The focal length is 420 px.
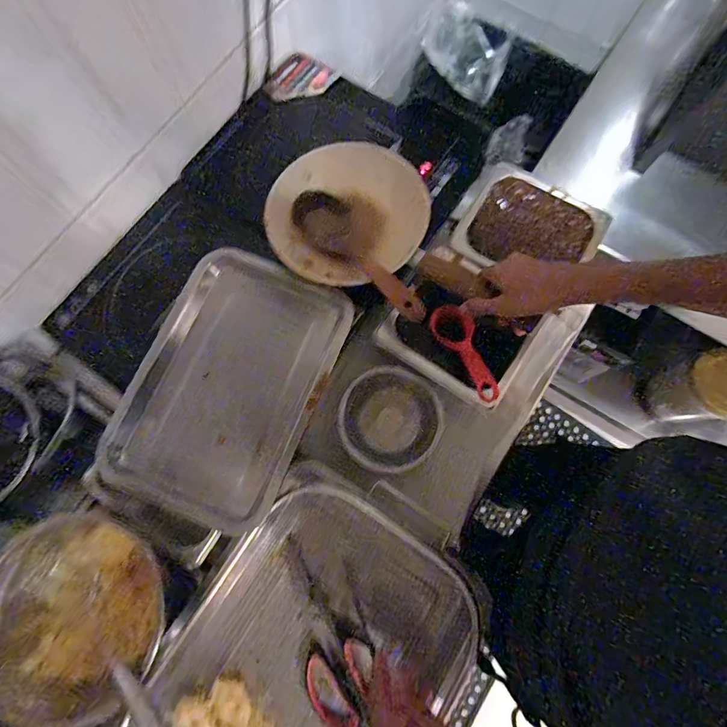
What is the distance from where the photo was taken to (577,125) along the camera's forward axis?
0.96 metres

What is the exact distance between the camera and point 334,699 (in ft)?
1.61

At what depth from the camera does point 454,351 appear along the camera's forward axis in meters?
0.53

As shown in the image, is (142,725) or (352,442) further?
(352,442)

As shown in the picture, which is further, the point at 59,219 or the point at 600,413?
the point at 600,413

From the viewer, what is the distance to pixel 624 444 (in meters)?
1.22

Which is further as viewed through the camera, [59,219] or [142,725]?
[59,219]

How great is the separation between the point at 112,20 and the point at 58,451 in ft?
1.52

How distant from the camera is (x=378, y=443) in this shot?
54.7 centimetres

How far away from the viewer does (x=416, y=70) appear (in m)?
1.08

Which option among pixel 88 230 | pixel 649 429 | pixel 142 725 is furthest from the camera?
pixel 649 429

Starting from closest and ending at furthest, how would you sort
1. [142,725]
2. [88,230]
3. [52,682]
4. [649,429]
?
[142,725] < [52,682] < [88,230] < [649,429]

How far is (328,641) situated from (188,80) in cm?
72.1

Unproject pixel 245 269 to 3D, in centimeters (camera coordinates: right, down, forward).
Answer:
(-15.3, -12.2, 55.0)

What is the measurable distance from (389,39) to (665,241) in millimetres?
796

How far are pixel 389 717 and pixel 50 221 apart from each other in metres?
0.69

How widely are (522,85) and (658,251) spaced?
65.6cm

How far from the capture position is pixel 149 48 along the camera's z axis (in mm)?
484

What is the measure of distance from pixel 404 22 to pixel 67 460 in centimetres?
112.1

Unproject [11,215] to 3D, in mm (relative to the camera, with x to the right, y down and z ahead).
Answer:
(-376, -158, 452)

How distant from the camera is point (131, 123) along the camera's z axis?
20.05 inches

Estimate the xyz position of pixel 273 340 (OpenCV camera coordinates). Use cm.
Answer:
(-11.7, -2.9, 55.1)

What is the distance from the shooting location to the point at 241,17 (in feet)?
1.81
